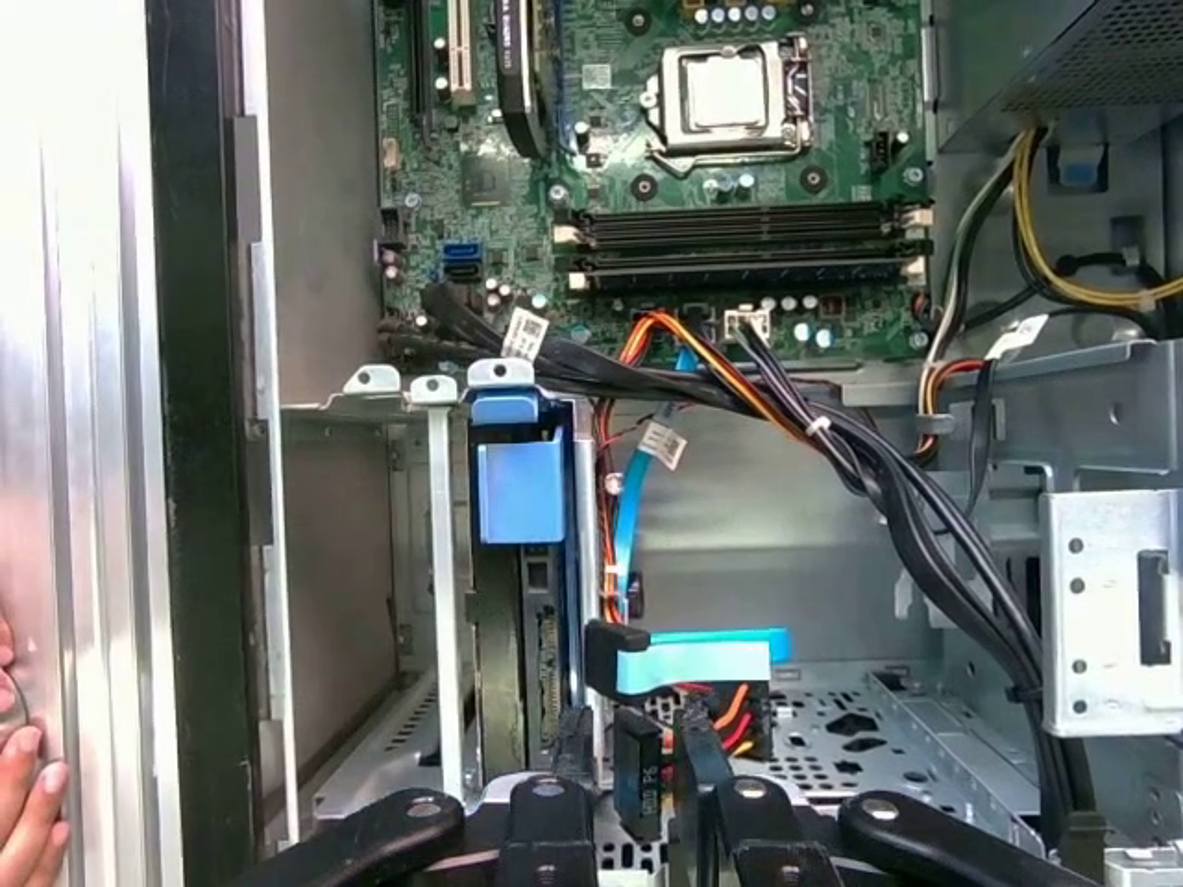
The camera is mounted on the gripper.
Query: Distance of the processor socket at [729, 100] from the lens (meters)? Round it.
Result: roughly 0.32 m
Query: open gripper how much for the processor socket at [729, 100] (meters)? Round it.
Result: roughly 0.05 m
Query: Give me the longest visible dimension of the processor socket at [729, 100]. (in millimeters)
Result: roughly 75 mm
